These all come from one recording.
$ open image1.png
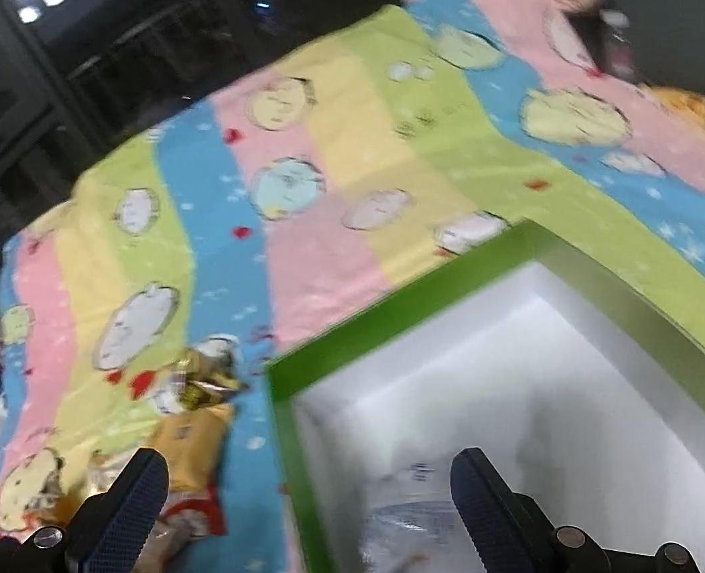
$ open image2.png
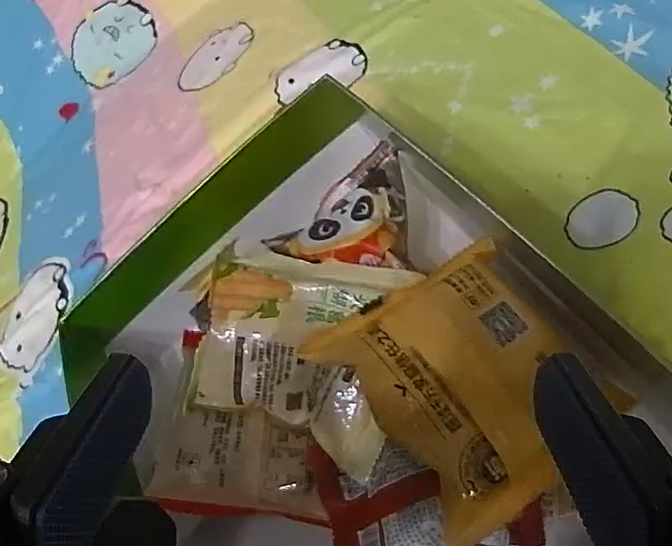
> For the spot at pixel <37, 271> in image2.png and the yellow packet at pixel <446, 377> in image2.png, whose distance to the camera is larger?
The spot at pixel <37, 271> in image2.png
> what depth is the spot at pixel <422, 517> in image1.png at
Approx. 16.2 centimetres
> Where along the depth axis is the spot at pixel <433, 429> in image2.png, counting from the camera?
Approx. 16.4 centimetres
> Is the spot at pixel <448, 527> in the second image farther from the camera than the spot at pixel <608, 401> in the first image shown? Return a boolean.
False
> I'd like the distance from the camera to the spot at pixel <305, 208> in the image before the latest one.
Approx. 57.2 centimetres
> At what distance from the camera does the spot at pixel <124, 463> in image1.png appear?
Approx. 30.3 centimetres
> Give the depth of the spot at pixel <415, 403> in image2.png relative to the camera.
Approx. 16.8 centimetres
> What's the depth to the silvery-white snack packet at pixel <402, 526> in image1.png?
Approx. 16.1 centimetres
